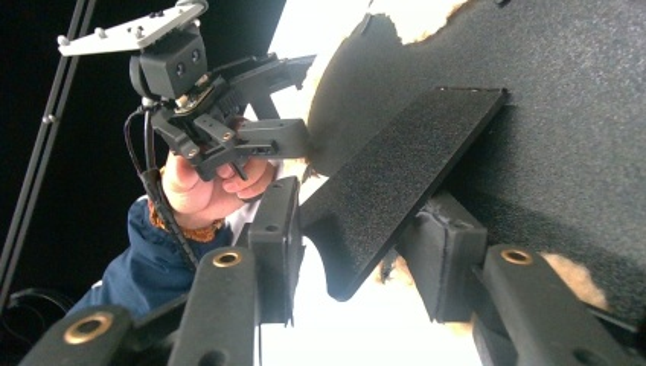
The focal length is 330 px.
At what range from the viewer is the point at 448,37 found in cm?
14.5

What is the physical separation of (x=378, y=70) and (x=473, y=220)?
135 millimetres

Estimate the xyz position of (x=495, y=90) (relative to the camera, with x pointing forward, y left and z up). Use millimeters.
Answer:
(96, -50, 27)

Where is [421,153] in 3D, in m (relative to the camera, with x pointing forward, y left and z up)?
(0.091, -0.027, 0.008)

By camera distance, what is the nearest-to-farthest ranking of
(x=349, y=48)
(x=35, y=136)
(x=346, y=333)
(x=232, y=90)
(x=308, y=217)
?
(x=308, y=217) → (x=346, y=333) → (x=349, y=48) → (x=232, y=90) → (x=35, y=136)

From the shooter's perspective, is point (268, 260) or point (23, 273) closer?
point (268, 260)

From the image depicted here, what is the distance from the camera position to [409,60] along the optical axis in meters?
0.166

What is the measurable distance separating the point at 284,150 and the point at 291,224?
0.124 m

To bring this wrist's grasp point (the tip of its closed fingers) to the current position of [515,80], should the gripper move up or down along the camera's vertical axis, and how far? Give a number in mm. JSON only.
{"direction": "up", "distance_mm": 43}

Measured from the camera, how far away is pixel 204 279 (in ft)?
0.200

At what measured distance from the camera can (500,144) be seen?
0.091 metres

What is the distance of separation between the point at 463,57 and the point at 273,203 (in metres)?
0.099

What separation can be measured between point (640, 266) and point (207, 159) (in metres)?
0.209

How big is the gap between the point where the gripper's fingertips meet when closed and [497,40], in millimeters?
85

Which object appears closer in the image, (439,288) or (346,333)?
(439,288)

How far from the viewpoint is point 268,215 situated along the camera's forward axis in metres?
0.078

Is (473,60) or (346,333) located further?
(346,333)

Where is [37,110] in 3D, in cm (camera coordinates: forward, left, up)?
(82.5, 71.6, 18.1)

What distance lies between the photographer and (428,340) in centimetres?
11.3

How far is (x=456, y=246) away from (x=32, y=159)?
108.3cm

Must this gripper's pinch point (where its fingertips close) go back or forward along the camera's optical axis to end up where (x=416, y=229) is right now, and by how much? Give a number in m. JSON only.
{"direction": "back", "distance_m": 0.031}

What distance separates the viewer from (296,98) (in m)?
0.325

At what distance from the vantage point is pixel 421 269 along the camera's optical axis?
3.15 inches

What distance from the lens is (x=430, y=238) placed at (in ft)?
0.243

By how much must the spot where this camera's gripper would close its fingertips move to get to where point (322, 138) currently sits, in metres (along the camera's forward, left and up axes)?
(0.115, 0.009, 0.037)

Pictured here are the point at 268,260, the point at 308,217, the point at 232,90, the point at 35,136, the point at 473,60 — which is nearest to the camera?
the point at 268,260

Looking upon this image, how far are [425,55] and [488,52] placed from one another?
0.036 m
